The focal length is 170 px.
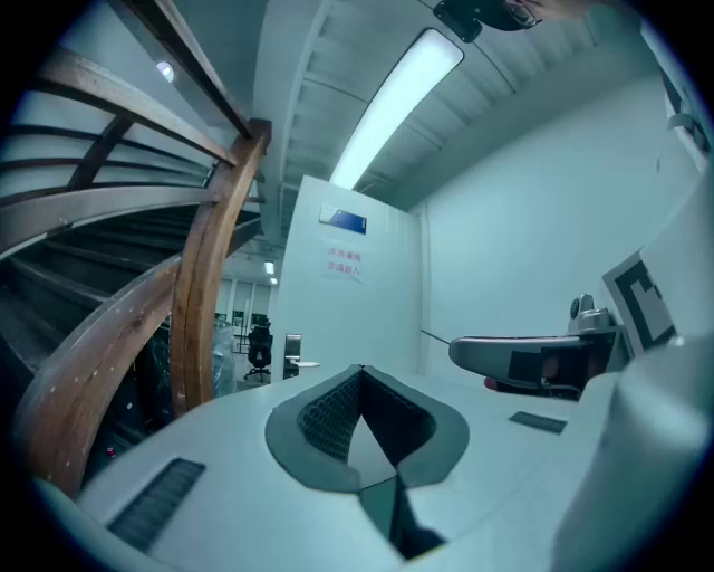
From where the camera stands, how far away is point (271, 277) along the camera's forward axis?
12.427 feet

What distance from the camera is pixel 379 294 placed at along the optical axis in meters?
0.94

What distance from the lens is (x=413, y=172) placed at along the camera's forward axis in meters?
1.31

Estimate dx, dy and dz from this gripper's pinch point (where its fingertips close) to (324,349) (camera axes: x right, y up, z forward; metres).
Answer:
(-0.173, -0.253, 0.653)

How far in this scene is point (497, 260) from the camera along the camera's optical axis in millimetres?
682

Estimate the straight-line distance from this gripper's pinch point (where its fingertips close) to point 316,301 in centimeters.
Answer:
70.2

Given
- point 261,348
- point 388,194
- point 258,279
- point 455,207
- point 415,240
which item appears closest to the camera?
point 455,207

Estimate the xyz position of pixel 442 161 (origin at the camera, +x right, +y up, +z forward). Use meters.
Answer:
(0.627, 0.927, 1.025)

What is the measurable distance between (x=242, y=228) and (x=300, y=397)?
1.69 meters

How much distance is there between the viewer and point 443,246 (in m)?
0.98

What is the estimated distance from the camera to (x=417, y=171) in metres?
1.25

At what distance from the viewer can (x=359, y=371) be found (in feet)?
0.32

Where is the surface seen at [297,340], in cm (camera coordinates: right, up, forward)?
(-27.6, -25.0, 71.3)

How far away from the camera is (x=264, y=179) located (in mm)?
1222

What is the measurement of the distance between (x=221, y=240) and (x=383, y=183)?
145.1 cm

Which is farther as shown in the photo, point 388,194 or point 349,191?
point 388,194

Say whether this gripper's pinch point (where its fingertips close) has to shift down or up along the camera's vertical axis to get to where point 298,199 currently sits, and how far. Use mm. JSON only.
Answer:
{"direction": "up", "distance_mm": 502}

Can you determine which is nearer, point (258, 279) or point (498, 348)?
point (498, 348)

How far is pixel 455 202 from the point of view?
0.92 m

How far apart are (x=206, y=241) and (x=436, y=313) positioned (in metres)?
1.23

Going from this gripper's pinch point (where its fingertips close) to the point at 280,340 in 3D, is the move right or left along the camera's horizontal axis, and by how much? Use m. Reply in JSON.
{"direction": "left", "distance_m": 0.353}

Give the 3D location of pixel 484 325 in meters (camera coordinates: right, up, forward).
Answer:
(0.612, -0.199, 0.698)

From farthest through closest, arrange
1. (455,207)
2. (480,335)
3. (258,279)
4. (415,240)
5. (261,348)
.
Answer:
(258,279) → (261,348) → (415,240) → (455,207) → (480,335)

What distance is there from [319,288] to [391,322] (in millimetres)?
447

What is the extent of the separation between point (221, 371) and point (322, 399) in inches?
56.83

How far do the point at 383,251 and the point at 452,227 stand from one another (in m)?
0.46

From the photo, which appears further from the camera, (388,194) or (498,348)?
(388,194)
